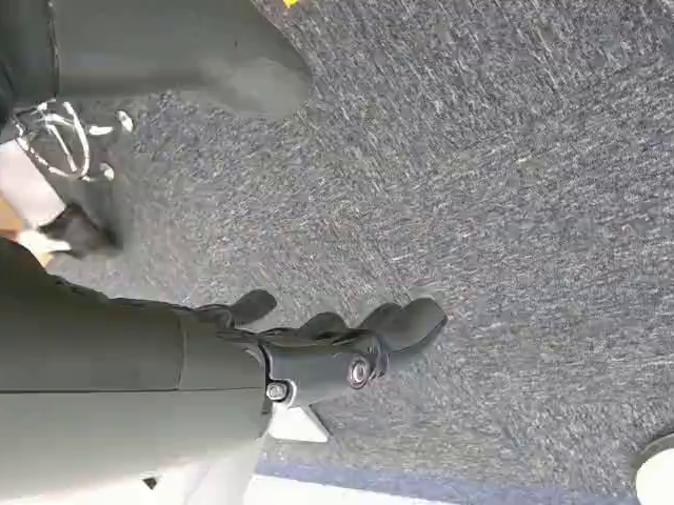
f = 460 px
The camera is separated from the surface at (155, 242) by 131.7cm.
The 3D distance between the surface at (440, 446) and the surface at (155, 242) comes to 96.1cm.
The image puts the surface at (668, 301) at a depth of 67.6cm.
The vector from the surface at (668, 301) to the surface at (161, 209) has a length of 111.1cm.
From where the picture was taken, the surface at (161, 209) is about 121.2cm away.
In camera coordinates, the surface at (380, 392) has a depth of 114.5cm.
